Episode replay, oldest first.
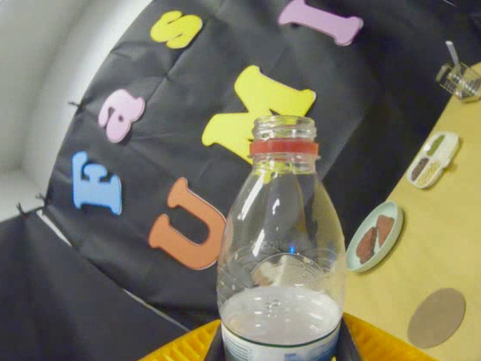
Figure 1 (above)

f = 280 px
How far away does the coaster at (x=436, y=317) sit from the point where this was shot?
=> Relative to the camera, the coaster at (x=436, y=317) sits at a depth of 25.1 cm.
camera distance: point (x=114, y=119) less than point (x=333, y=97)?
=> No.
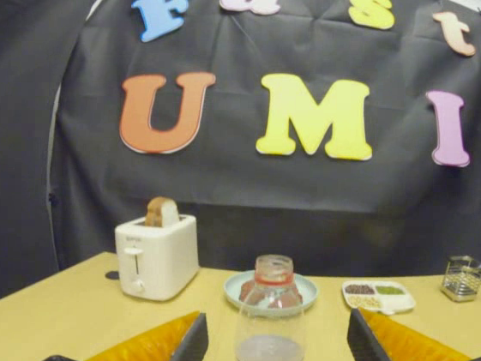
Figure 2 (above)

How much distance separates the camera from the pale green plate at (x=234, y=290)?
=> In camera coordinates, the pale green plate at (x=234, y=290) has a depth of 52.4 cm.
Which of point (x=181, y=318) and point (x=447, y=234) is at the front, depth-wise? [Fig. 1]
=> Looking at point (x=181, y=318) and point (x=447, y=234), the camera sits closer to point (x=447, y=234).
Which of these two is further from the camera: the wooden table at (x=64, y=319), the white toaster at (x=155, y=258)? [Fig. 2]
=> In terms of distance to the camera, between the wooden table at (x=64, y=319) and the white toaster at (x=155, y=258) the larger belongs to the white toaster.
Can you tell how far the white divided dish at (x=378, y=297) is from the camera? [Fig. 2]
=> The white divided dish at (x=378, y=297) has a depth from the camera of 48.6 cm.
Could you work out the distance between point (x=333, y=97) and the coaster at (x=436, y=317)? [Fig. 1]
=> From point (x=333, y=97) to the coaster at (x=436, y=317) it is 76.6 cm.
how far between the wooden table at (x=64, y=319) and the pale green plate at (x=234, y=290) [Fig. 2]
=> The 3D distance between the wooden table at (x=64, y=319) and the pale green plate at (x=234, y=290) comes to 34.2 cm.
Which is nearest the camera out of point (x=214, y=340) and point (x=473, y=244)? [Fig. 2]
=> The nearer to the camera, of point (x=214, y=340) and point (x=473, y=244), is point (x=214, y=340).
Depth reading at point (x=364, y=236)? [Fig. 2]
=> Point (x=364, y=236) is at a depth of 75.0 cm.
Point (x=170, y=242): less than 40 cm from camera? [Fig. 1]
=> No.
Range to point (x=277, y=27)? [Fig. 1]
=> Point (x=277, y=27) lies at roughly 90.8 cm from the camera.
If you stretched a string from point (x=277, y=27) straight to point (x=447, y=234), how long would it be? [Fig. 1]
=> The distance of point (x=277, y=27) from point (x=447, y=234) is about 96.7 cm.
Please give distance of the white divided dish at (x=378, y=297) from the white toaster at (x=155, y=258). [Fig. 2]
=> As the crow flies, the white divided dish at (x=378, y=297) to the white toaster at (x=155, y=258) is 45.8 cm.
